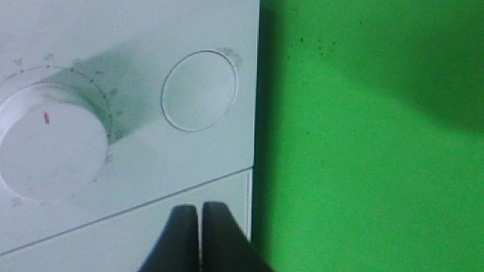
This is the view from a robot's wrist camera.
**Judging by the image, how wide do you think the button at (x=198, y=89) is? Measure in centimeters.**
3.5

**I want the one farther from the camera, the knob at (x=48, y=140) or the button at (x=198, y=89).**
button

